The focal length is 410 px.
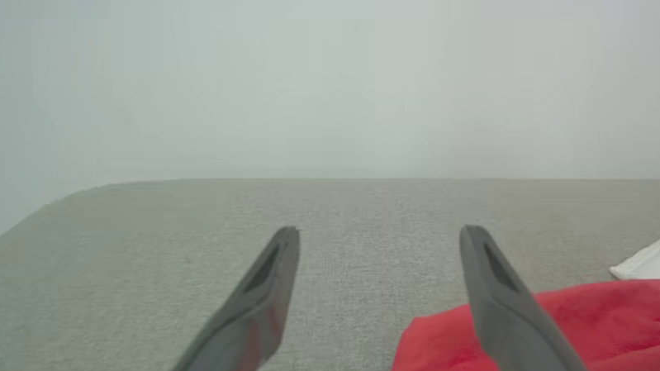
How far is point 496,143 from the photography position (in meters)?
0.578

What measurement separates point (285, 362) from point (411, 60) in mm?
442

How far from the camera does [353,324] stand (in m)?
0.233

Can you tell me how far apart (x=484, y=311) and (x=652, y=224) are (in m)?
0.349

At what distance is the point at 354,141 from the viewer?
1.926 ft

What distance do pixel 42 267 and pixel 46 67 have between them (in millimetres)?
366

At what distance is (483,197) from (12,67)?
620mm

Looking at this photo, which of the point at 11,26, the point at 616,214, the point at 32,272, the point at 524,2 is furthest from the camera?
the point at 11,26

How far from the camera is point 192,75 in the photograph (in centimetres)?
56.3

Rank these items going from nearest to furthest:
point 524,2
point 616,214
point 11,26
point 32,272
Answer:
point 32,272 → point 616,214 → point 524,2 → point 11,26

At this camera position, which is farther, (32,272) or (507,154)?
(507,154)

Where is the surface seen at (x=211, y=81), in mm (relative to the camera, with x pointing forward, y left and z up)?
(565, 155, 138)

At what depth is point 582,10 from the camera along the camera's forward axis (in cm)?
50.5

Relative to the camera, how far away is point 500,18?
20.29 inches

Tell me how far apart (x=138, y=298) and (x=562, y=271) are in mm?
292

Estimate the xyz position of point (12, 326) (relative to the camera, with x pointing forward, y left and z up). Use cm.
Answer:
(25.7, 20.0, -8.9)

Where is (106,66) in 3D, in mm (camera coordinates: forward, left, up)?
(565, 290, 154)

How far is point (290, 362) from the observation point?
21.2 centimetres

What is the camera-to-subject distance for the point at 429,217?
0.340 meters

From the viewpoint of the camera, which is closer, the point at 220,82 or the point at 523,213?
the point at 523,213

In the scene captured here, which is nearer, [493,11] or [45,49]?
[493,11]

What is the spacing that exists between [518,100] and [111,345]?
1.807 feet

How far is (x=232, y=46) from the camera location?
547 millimetres
